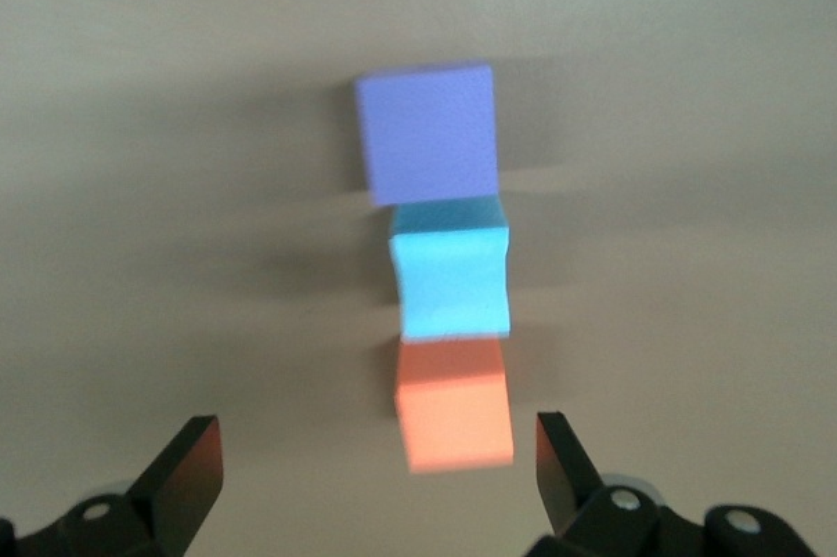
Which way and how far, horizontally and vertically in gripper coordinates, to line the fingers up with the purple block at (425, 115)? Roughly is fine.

right: 17 mm, up: 101 mm

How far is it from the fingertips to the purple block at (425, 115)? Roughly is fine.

about 137 mm

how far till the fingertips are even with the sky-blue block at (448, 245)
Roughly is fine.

about 113 mm

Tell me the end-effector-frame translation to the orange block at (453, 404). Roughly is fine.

right: 34 mm, down: 58 mm, forward: 138 mm

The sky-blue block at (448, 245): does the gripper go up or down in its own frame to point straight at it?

up

